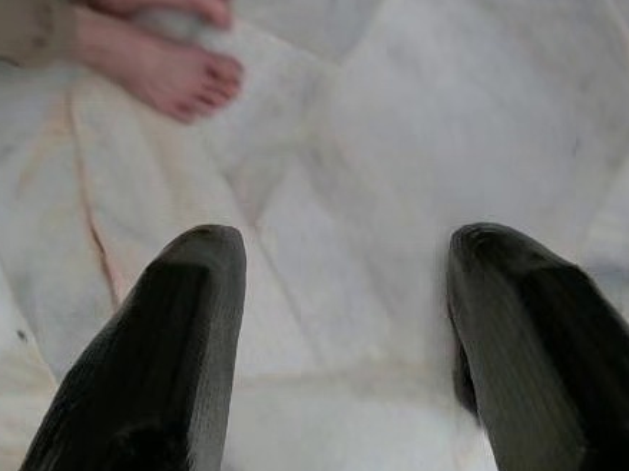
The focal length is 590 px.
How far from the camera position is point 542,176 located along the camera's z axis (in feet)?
2.179

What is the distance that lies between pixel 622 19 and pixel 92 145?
667mm

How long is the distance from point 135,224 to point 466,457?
0.480 metres

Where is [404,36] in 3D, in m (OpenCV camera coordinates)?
(0.109, -0.242, 0.694)

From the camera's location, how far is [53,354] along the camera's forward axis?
759 millimetres

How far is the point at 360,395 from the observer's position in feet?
2.223

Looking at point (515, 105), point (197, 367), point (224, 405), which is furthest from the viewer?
point (515, 105)

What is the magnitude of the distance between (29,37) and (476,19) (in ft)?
1.676

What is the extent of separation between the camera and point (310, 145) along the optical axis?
703 millimetres

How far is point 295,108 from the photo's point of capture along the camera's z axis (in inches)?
27.91

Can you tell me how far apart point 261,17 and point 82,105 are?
26.7cm

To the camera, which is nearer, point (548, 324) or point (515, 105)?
point (548, 324)

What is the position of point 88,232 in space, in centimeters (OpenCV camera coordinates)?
(-29.4, -0.4, 74.8)

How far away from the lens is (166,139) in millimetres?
727

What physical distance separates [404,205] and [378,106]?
0.124m

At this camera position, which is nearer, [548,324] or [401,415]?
[548,324]

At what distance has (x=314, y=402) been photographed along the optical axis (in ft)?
2.246

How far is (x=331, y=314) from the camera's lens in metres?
0.686

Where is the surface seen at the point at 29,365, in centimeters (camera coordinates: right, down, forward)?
(-37.7, 17.2, 77.0)

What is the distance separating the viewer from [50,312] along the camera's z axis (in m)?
0.759

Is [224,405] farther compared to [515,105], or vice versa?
[515,105]

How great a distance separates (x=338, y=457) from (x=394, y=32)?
50.6cm

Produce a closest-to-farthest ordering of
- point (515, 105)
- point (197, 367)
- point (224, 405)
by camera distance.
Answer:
point (197, 367), point (224, 405), point (515, 105)
